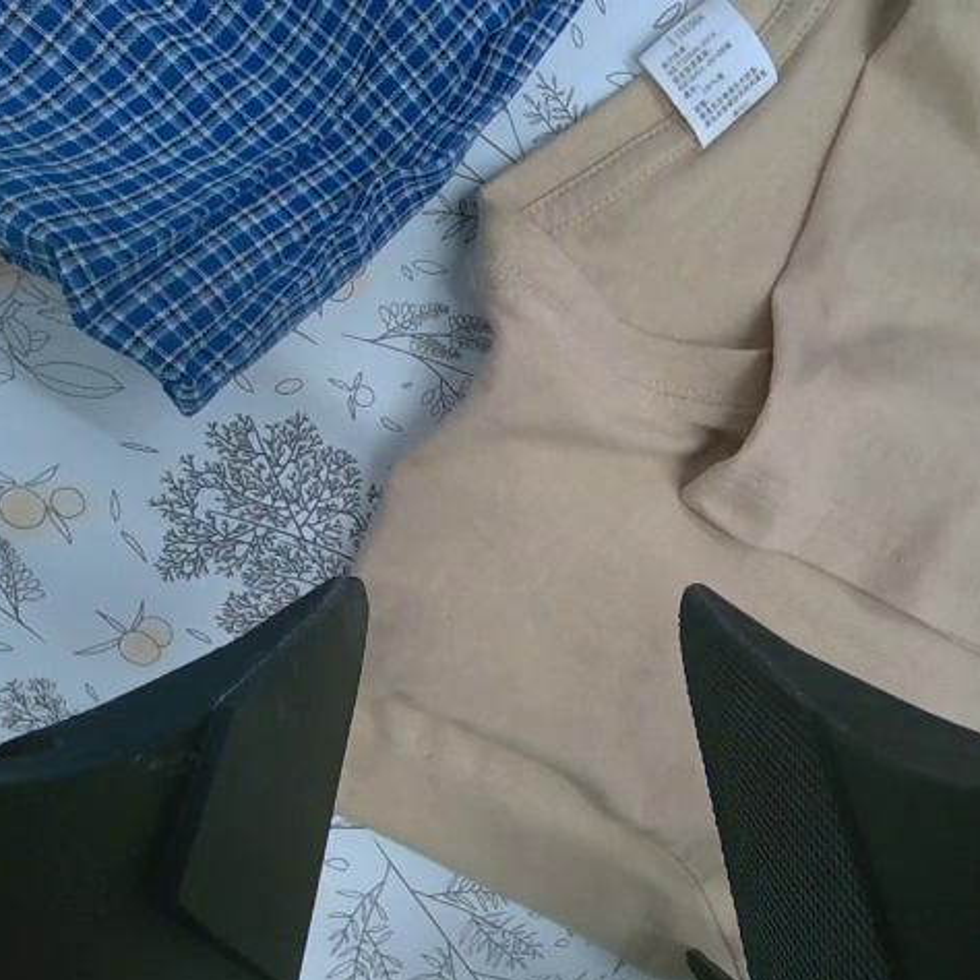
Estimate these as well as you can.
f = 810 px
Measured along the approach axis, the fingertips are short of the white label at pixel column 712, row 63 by 6.1 inches.
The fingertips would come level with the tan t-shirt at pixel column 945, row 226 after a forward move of 5.7 inches.
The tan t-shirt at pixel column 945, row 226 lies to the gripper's right.
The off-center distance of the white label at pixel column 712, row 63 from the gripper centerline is 2.1 inches right.
